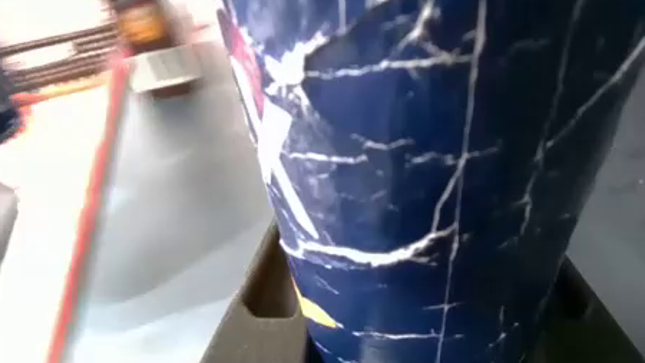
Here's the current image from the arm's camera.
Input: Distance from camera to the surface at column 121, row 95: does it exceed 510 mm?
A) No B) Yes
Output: A
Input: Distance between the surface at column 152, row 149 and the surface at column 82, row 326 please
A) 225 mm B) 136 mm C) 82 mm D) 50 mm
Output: B
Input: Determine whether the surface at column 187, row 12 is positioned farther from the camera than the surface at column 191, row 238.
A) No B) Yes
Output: B
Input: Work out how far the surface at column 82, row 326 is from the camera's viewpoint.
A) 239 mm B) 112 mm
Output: A
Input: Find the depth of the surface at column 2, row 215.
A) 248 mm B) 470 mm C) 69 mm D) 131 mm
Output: B
